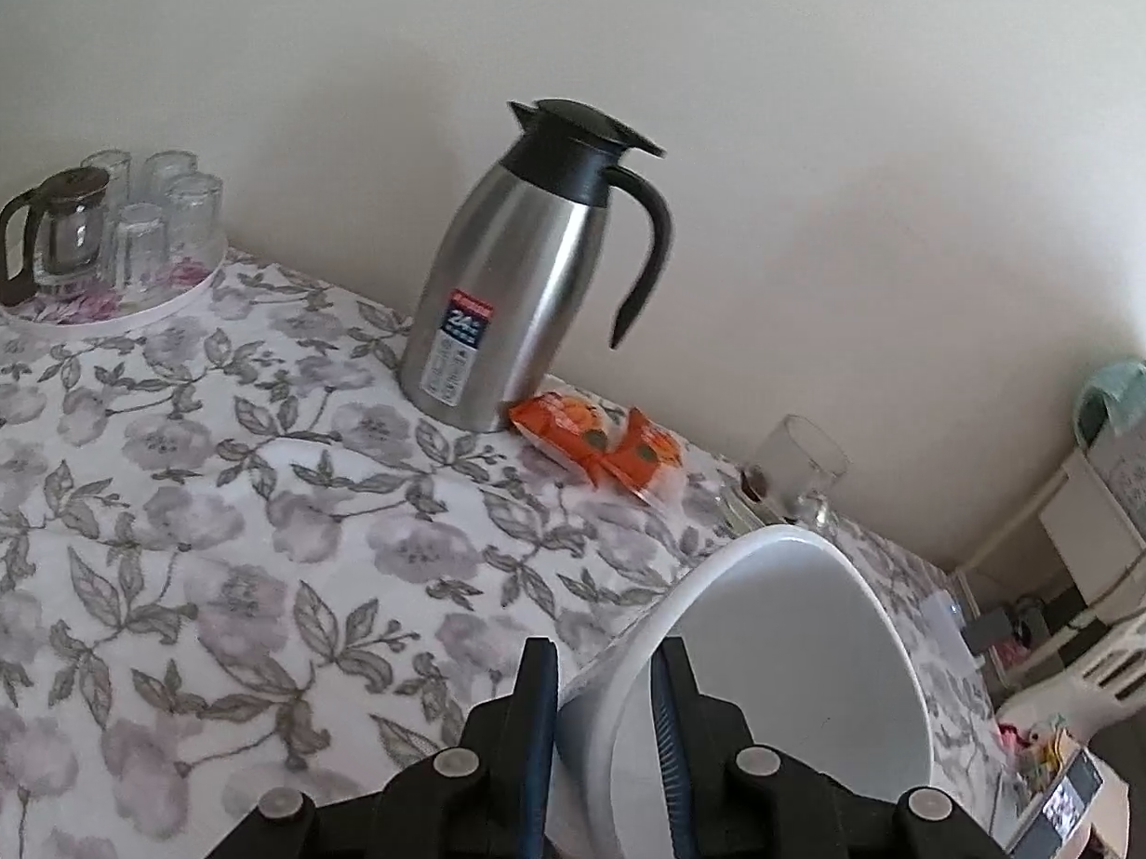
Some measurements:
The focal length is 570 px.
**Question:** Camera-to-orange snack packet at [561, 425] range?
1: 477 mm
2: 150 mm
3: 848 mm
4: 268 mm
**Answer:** 1

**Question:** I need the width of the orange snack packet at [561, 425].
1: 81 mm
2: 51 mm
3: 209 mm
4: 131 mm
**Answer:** 1

